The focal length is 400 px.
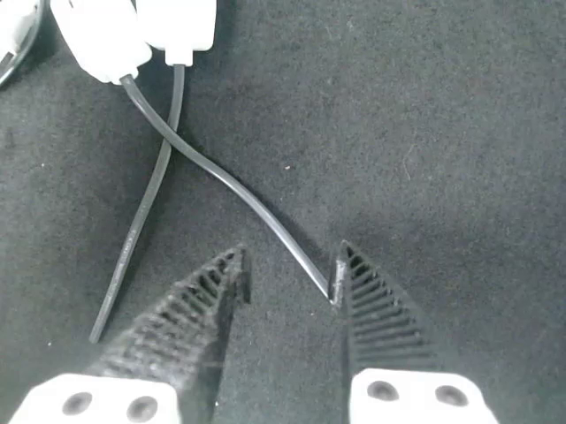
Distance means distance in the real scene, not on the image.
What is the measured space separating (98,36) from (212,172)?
7.2 cm

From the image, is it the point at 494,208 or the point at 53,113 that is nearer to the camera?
the point at 494,208

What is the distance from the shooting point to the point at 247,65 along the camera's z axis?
0.581 ft

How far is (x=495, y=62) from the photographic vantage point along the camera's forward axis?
0.544ft

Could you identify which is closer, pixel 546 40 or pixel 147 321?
pixel 147 321

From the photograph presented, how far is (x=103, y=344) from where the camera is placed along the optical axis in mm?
180

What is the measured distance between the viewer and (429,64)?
0.553 feet

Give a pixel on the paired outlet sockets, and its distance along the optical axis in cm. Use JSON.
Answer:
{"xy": [102, 40], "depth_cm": 16.5}

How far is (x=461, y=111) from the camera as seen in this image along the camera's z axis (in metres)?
0.166

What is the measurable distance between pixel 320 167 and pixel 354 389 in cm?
11.0

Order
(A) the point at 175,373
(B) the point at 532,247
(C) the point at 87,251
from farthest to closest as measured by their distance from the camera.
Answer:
(C) the point at 87,251
(B) the point at 532,247
(A) the point at 175,373

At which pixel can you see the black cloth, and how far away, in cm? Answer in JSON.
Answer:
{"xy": [424, 132], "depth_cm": 16.8}

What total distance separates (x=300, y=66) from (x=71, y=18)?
97 mm

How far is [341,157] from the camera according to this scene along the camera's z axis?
17.1 cm

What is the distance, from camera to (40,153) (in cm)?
18.6

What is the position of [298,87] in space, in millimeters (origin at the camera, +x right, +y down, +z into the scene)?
(9, -52, 174)

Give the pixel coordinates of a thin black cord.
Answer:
(224,177)

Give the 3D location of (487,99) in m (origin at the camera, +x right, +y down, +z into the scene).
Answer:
(0.086, -0.044, 0.166)

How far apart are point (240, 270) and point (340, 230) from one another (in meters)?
0.066

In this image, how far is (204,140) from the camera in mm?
178
